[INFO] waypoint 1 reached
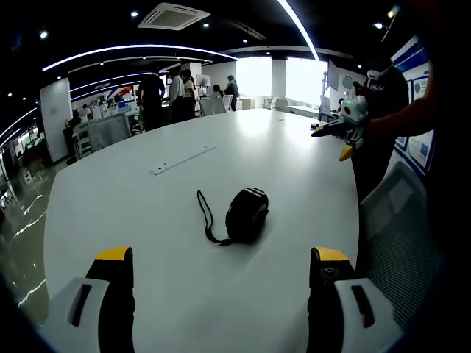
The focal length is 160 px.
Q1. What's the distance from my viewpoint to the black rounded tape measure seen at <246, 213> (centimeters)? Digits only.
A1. 23.7

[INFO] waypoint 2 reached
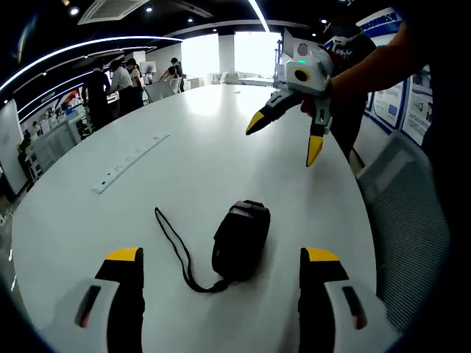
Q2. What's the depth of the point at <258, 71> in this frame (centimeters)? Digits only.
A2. 424.3

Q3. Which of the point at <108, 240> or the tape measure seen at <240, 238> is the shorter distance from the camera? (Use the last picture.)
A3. tape measure seen at <240, 238>

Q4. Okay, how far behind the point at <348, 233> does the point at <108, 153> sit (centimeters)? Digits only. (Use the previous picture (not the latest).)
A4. 39.0

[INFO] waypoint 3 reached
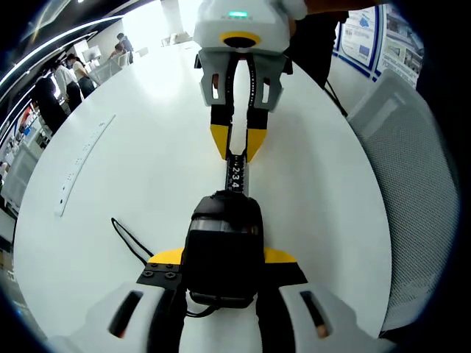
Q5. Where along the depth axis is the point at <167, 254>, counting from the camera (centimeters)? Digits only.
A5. 9.1

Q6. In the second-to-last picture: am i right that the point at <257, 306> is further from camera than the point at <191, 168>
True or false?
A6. false

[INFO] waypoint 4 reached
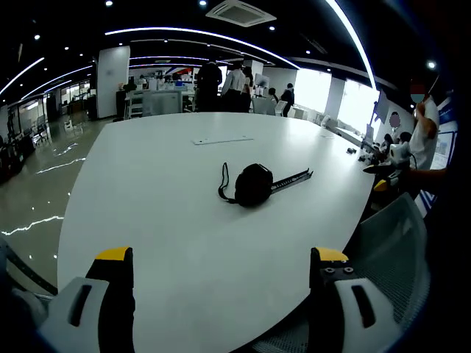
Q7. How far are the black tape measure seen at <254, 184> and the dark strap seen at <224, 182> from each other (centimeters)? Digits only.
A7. 11.1

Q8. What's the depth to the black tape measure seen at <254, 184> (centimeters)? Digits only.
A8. 31.3

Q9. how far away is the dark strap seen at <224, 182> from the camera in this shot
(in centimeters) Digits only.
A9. 40.4

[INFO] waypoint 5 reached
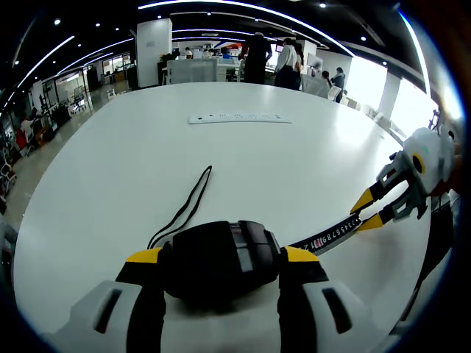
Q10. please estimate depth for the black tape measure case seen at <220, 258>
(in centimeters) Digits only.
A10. 6.8

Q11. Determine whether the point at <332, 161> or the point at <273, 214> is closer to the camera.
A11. point at <273, 214>

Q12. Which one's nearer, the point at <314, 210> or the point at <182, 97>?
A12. point at <314, 210>

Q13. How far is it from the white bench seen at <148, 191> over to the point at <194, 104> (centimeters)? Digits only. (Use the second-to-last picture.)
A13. 318.0

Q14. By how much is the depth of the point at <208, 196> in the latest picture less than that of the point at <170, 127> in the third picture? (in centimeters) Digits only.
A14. 4.8

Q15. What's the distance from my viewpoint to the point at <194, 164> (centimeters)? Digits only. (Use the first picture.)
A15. 51.2

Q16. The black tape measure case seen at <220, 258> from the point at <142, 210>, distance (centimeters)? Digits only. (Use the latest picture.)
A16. 15.0

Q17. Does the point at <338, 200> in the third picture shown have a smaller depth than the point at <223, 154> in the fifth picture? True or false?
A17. true

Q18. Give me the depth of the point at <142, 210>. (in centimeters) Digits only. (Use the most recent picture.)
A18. 17.5

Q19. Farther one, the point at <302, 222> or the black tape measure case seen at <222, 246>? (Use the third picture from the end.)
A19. point at <302, 222>

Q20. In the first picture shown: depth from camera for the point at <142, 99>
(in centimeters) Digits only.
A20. 226.9

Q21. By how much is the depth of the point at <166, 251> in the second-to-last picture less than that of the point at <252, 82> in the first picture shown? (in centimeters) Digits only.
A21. 500.5

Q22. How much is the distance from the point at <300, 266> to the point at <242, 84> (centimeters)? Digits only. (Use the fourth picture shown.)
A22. 309.7

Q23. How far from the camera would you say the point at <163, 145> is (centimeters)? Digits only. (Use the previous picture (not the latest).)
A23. 55.2

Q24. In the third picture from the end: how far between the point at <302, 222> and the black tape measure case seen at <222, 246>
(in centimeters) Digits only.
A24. 11.7

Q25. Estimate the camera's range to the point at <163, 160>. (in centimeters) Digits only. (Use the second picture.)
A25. 35.9

